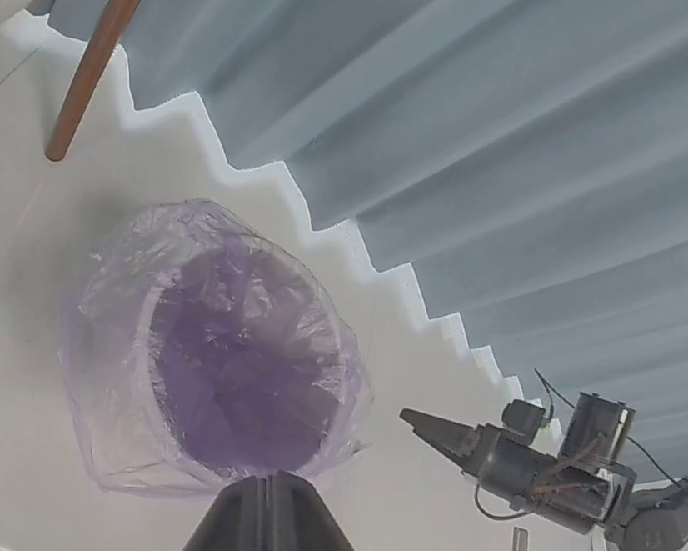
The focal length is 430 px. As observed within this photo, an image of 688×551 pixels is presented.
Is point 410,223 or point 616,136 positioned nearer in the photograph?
point 616,136

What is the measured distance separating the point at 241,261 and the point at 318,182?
1.291ft

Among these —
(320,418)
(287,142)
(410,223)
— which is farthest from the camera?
(410,223)

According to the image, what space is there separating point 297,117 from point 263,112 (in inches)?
2.18

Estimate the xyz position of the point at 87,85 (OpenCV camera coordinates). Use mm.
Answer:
(-250, -192, 355)

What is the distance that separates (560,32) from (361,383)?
1.633ft

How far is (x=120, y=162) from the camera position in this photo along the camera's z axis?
1.835 feet

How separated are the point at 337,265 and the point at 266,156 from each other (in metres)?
0.28

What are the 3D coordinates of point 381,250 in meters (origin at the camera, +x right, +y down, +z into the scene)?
(0.077, -0.050, 0.872)

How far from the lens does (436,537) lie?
84.3cm

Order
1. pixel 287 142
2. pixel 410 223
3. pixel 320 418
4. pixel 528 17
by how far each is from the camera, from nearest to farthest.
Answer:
pixel 320 418
pixel 528 17
pixel 287 142
pixel 410 223

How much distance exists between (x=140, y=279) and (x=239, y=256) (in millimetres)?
109

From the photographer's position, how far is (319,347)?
435 millimetres

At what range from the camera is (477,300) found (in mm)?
935

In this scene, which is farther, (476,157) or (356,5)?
(476,157)

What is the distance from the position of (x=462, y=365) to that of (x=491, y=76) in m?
0.77

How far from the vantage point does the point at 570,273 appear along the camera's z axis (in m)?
0.81

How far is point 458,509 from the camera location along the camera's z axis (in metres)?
0.94

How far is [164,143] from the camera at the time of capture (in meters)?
0.63

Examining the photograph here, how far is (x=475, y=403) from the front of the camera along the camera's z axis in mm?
1134

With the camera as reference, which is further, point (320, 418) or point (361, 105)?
point (361, 105)

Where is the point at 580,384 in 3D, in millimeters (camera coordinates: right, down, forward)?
(721, 327, 1239)

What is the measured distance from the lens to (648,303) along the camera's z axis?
882mm
